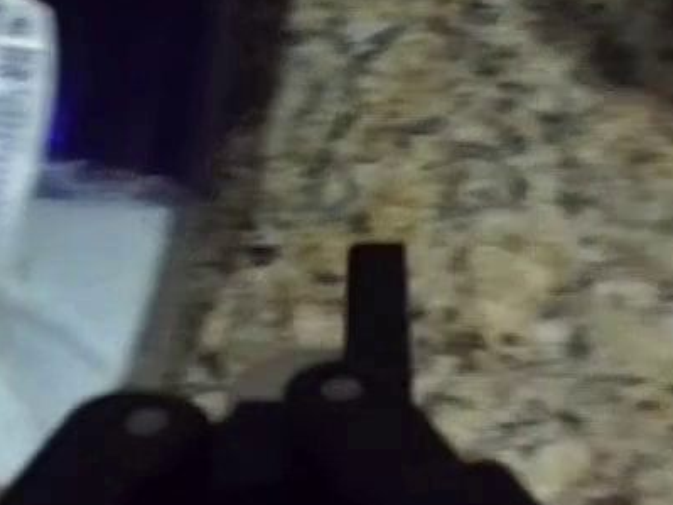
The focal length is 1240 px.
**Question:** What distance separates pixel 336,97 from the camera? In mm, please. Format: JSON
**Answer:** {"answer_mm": 320}

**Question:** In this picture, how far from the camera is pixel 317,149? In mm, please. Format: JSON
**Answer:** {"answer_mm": 319}

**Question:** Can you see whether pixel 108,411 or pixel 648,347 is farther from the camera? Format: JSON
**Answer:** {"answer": "pixel 648,347"}

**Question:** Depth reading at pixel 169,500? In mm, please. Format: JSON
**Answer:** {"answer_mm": 110}

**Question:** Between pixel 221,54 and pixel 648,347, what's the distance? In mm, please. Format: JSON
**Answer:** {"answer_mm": 118}

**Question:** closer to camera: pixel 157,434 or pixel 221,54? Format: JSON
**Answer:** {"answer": "pixel 157,434"}

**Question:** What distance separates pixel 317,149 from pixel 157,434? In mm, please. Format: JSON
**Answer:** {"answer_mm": 209}

